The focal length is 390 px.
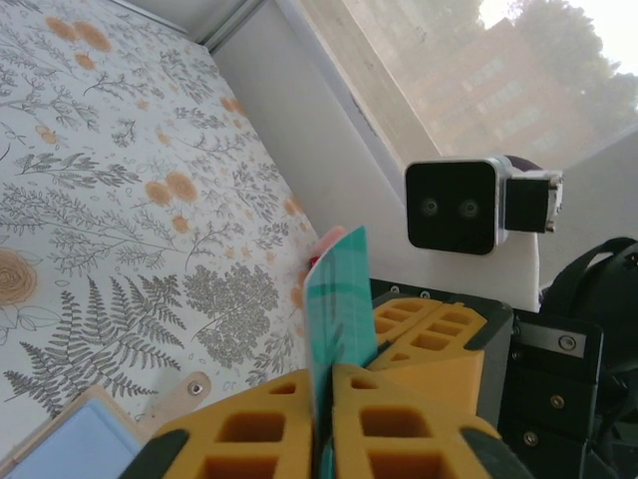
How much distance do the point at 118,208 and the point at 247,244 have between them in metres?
0.169

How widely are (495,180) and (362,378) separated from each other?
0.114m

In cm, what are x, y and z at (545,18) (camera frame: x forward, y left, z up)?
(59.3, -35.3, 33.8)

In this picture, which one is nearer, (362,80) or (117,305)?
(117,305)

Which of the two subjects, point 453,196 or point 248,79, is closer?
point 453,196

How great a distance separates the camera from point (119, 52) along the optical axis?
474 millimetres

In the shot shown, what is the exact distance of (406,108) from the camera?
0.688 meters

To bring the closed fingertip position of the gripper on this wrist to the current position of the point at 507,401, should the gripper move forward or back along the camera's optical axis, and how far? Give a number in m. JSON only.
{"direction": "forward", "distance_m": 0.063}

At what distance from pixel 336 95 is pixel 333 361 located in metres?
0.691

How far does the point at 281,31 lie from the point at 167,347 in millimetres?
621

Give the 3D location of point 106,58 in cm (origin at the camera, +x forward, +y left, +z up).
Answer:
(44.8, 24.1, 20.9)

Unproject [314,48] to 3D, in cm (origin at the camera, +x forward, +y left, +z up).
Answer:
(71.1, 0.1, 34.8)

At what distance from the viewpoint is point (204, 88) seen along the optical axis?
0.611m

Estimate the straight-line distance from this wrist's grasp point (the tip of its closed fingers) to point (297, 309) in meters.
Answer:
0.416

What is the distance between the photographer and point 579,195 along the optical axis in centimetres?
61.5

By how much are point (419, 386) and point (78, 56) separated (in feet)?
1.549

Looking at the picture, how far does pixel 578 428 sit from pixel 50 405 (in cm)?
27.3

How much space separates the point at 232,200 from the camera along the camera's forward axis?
51.1 centimetres

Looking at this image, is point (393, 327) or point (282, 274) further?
point (282, 274)

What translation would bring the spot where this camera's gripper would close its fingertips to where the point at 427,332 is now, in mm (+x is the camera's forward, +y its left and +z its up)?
(36, -35, 4)

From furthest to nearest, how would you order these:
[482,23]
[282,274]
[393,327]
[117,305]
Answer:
1. [482,23]
2. [282,274]
3. [117,305]
4. [393,327]

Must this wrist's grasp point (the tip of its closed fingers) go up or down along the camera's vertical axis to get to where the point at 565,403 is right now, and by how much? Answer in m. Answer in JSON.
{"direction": "down", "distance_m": 0.027}

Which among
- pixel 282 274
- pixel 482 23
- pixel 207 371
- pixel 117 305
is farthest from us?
pixel 482 23

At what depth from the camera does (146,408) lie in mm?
280

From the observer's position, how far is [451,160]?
17.0 centimetres

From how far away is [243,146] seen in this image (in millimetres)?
620

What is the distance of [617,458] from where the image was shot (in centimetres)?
23.1
